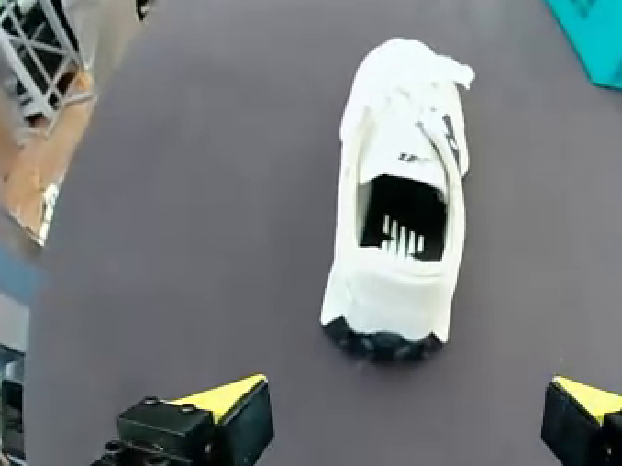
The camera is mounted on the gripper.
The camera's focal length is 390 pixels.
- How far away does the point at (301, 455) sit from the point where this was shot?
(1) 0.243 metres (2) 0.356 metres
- (1) 0.243 metres
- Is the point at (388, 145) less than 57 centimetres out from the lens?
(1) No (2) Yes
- (2) Yes
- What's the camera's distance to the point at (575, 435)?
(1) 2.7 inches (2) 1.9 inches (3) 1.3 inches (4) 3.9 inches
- (1) 2.7 inches
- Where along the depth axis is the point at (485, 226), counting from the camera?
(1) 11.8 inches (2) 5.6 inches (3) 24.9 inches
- (1) 11.8 inches
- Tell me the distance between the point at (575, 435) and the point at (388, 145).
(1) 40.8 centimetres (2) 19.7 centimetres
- (2) 19.7 centimetres
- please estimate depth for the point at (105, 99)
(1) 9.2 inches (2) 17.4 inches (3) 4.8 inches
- (2) 17.4 inches
